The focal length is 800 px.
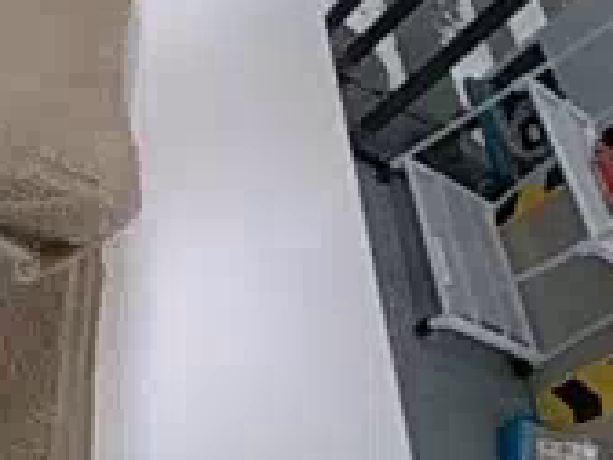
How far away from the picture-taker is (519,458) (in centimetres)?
188.5

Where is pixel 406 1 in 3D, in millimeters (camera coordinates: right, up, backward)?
(295, 691, -2414)

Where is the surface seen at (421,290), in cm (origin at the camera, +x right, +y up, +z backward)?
(29.2, -15.6, -210.8)

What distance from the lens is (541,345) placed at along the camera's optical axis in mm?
2209

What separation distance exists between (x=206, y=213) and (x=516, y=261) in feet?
6.897

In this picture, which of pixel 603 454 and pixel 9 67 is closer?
pixel 9 67

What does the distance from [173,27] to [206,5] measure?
5.2 centimetres

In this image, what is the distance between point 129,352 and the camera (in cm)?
33.1

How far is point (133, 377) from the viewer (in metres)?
0.325

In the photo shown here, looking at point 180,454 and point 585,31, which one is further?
point 585,31

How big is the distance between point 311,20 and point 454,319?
1462 millimetres

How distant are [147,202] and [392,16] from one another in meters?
2.196

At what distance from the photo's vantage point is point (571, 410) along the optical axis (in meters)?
2.136

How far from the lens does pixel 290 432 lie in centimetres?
36.8

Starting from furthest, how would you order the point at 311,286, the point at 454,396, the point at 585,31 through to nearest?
the point at 585,31, the point at 454,396, the point at 311,286

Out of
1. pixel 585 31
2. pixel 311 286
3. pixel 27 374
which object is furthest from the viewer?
pixel 585 31

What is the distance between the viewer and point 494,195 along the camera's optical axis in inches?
103.78

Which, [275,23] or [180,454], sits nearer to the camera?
[180,454]

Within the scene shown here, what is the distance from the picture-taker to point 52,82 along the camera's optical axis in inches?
13.78

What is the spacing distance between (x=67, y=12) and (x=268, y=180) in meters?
0.149

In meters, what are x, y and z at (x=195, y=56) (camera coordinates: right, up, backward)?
(-0.070, 0.108, -0.487)

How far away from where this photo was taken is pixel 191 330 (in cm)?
36.2

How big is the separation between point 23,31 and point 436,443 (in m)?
1.606
